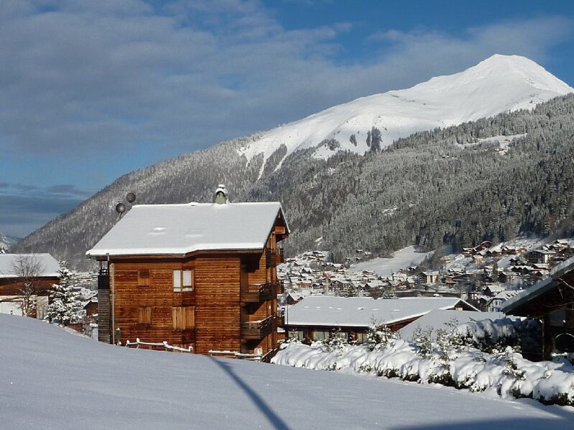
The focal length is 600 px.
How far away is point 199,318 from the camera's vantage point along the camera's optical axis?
97.0 ft

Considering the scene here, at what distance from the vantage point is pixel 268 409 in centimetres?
1003

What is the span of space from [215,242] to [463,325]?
13.0 m

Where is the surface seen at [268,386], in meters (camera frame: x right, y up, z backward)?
(-0.40, -3.65, -12.73)

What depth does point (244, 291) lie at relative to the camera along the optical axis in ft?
100

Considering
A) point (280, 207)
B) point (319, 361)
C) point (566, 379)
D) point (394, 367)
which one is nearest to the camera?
point (566, 379)

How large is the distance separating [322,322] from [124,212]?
25368mm

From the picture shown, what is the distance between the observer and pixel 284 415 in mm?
9703

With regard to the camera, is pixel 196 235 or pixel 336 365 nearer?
pixel 336 365

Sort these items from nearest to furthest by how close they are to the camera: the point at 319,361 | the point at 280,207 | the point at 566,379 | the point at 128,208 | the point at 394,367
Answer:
1. the point at 566,379
2. the point at 394,367
3. the point at 319,361
4. the point at 280,207
5. the point at 128,208

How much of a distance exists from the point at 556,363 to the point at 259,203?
23.2 meters

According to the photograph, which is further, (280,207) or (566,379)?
(280,207)

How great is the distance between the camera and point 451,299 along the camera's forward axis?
64250 mm

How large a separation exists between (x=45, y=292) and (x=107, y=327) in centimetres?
3614

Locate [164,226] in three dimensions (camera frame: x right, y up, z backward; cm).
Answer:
(-641, -61, -3145)

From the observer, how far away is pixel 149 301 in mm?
29203

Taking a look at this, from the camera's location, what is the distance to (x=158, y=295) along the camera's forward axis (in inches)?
1152

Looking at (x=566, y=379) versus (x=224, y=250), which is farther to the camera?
(x=224, y=250)

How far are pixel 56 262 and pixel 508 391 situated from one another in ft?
206

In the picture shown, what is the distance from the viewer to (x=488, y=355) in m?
17.1

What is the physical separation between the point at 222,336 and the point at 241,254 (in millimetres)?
4165

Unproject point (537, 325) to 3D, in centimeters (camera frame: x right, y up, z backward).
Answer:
(850, -376, -2038)

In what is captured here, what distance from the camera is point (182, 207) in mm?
34438
